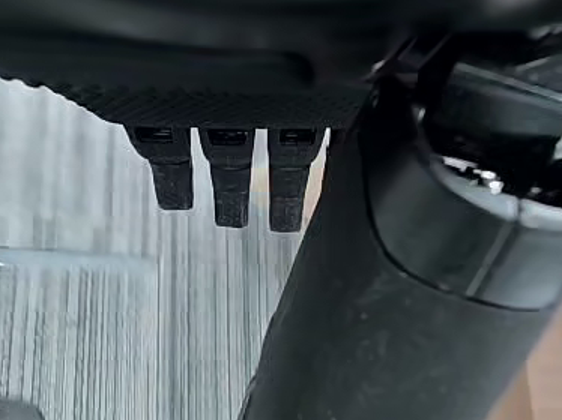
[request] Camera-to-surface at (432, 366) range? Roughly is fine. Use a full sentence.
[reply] Relative to the camera, the surface at (432, 366) sits at a depth of 7 cm.
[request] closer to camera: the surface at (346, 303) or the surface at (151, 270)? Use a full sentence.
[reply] Of the surface at (346, 303) and the surface at (151, 270), the one in front from the camera's view is the surface at (346, 303).
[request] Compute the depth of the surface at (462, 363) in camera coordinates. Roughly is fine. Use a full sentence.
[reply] Relative to the camera, the surface at (462, 363) sits at a depth of 6 cm.
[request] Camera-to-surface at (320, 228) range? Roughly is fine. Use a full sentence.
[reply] In camera coordinates, the surface at (320, 228) has a depth of 7 cm.
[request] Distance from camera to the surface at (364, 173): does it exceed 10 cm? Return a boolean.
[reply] false
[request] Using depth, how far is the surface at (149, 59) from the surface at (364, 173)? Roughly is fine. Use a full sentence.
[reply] Measured point to point, the surface at (149, 59) and the surface at (364, 173) are 3 cm apart.
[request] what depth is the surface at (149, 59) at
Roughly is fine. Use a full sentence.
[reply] Relative to the camera, the surface at (149, 59) sits at a depth of 6 cm.
